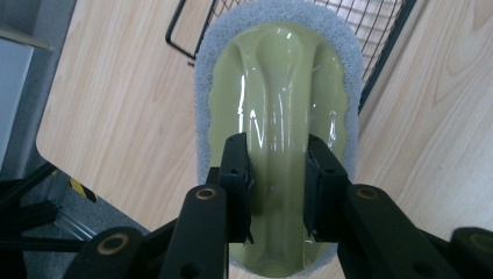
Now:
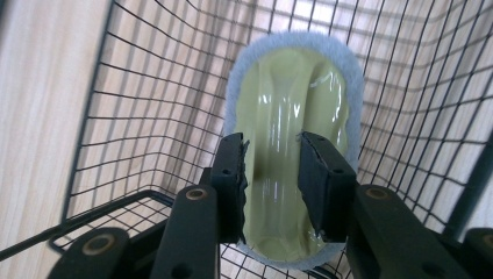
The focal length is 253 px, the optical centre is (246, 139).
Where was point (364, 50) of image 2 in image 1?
out of view
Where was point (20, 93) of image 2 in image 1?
[130, 16]
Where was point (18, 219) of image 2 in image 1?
[118, 106]
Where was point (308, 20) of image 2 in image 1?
out of view
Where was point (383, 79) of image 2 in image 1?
out of view
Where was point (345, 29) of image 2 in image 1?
out of view
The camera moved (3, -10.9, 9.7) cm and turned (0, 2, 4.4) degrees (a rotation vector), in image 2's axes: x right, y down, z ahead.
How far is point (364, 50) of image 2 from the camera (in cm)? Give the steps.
Same point in image 1: out of view, so can't triangulate
Estimated depth ≈ 15.1 cm
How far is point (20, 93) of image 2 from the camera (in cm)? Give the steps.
Same point in image 1: (130, 16)
Lens distortion: small
With the camera's turn undone = (130, 16) rotated by (0, -2, -4.4) degrees = (110, 24)
Parallax in x = 110 − 20 = 90 px
Pixels from centre = 110 − 246 = -136 px
Depth = (focal length × move right − pixels from centre × move ahead) / parallax = (253 × 3 − (-136) × 9.7) / 90 = (759 − (-1319.2)) / 90 = 2078.2 / 90 = 23.1 cm
